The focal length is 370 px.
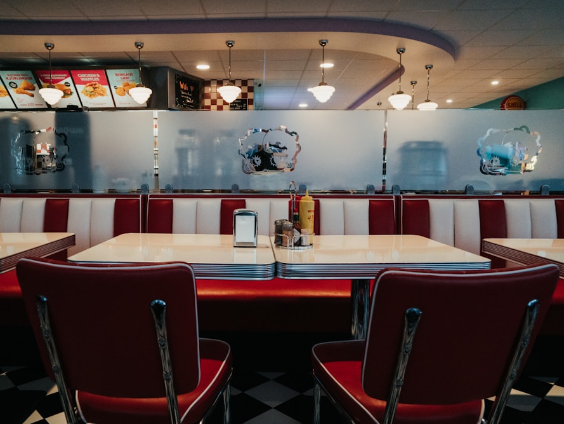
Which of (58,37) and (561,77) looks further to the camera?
(561,77)

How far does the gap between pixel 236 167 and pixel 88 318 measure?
8.52ft

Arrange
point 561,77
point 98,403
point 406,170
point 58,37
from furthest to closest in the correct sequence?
point 561,77 > point 58,37 > point 406,170 > point 98,403

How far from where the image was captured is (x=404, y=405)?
3.50 feet

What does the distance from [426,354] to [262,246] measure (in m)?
0.98

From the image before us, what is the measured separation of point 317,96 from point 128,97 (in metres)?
3.31

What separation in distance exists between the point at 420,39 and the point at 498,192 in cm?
277

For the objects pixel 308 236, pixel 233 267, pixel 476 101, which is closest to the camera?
pixel 233 267

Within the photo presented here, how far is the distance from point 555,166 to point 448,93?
607 cm

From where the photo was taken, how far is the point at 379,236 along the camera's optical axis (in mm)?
2084

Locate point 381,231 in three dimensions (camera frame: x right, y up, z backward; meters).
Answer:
(0.76, -0.15, -2.84)

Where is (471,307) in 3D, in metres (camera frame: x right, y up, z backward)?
(0.43, -0.22, -0.86)

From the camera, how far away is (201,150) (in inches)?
134

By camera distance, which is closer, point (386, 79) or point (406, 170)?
point (406, 170)

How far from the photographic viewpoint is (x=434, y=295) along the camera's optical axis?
0.84 meters

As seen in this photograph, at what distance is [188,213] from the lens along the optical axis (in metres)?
2.84

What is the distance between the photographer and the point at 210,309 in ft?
7.19

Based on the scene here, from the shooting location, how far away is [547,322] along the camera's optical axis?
7.17ft

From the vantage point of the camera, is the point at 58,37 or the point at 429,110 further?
the point at 58,37

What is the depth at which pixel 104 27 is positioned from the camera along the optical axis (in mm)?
4859

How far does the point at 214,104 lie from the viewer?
717 cm

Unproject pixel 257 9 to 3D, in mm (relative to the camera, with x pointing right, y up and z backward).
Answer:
(-306, 2474, -4517)

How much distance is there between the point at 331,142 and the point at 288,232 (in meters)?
1.86
